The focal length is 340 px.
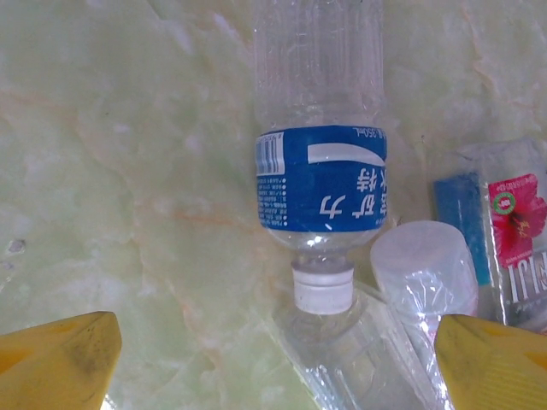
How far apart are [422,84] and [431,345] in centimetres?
16.6

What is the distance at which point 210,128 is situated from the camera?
7.14 inches

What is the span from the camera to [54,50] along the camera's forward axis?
15.4cm

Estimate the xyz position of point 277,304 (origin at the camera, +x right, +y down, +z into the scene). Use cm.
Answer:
(0.2, 6.0, 20.3)

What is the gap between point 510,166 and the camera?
0.19 m

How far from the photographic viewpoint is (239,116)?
0.611 feet

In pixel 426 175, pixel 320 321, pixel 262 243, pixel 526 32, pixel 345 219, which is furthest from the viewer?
pixel 526 32

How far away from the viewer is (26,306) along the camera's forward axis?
158 mm

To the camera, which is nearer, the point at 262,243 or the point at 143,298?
the point at 143,298

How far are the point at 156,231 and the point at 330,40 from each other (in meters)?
0.13

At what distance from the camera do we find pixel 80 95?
0.523 ft

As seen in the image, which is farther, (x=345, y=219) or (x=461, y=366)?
(x=345, y=219)

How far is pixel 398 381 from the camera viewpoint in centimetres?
18.2

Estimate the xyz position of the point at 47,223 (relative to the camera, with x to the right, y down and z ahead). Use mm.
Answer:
(-108, 9, 159)

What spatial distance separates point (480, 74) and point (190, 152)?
21.9 centimetres

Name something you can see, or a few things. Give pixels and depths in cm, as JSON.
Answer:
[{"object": "blue-labelled bottle", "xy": [320, 188], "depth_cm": 14.1}]

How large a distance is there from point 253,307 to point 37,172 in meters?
0.13

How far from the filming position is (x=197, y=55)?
6.94 inches
